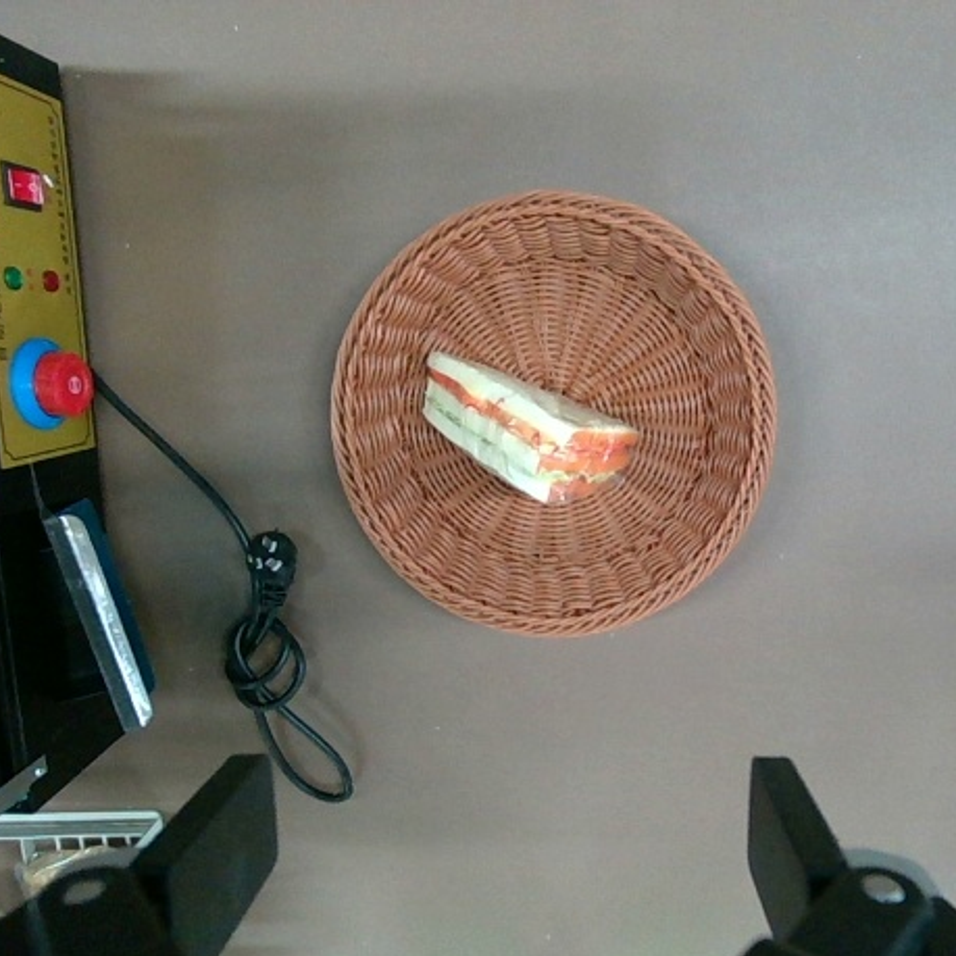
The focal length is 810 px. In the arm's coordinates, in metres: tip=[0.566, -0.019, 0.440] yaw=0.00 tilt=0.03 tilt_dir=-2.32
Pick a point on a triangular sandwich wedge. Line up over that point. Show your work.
Triangular sandwich wedge: at (525, 428)
Where the gripper would land: (566, 500)
Error right in the picture ≈ -0.024 m
Error up in the picture ≈ 0.040 m
Picture right, in the arm's axes = (cos(yaw), sin(yaw)) = (cos(0.00), sin(0.00)) = (1.000, 0.000)
Picture up, in the arm's axes = (-sin(yaw), cos(yaw)) = (0.000, 1.000)
Move = error right × picture right + error up × picture up = -0.024 × (1.000, 0.000) + 0.040 × (0.000, 1.000) = (-0.024, 0.040) m
Target = tip + move = (0.566, -0.019) + (-0.024, 0.040) = (0.542, 0.021) m
Length of the move = √((-0.024)² + 0.040²) = 0.047 m
Lined up already (within 0.02 m)? 0.047 ≥ 0.02, so no
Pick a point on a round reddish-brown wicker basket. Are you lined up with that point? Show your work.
Round reddish-brown wicker basket: at (698, 313)
Where the gripper would land: (566, 500)
Error right in the picture ≈ 0.085 m
Error up in the picture ≈ 0.109 m
Picture right, in the arm's axes = (cos(yaw), sin(yaw)) = (cos(0.00), sin(0.00)) = (1.000, 0.000)
Picture up, in the arm's axes = (-sin(yaw), cos(yaw)) = (0.000, 1.000)
Move = error right × picture right + error up × picture up = 0.085 × (1.000, 0.000) + 0.109 × (0.000, 1.000) = (0.085, 0.109) m
Target = tip + move = (0.566, -0.019) + (0.085, 0.109) = (0.651, 0.090) m
Length of the move = √(0.085² + 0.109²) = 0.138 m
Lined up (within 0.02 m)? 0.138 ≥ 0.02, so no
